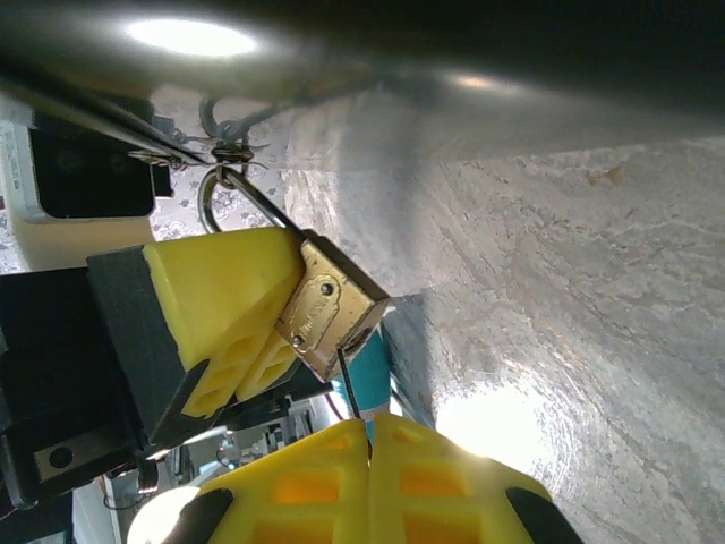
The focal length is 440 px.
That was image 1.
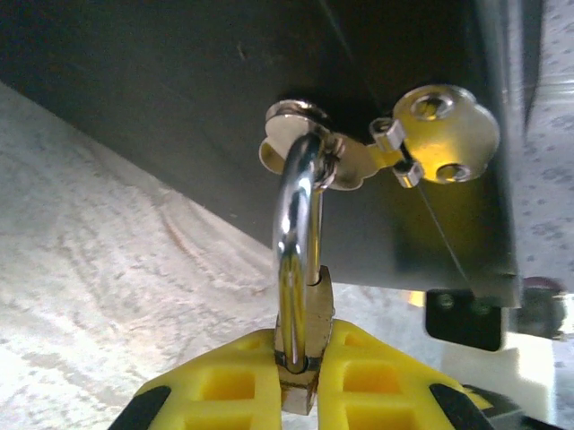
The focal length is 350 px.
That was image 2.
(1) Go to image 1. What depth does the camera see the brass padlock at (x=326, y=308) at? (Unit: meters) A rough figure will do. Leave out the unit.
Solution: 0.11
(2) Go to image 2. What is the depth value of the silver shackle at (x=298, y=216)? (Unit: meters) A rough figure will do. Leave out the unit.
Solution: 0.06
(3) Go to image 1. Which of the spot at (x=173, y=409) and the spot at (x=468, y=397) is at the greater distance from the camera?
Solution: spot at (x=468, y=397)
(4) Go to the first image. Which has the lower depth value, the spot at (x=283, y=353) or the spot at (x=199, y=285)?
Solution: spot at (x=199, y=285)
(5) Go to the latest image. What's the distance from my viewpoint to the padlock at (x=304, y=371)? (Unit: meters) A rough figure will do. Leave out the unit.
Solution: 0.08
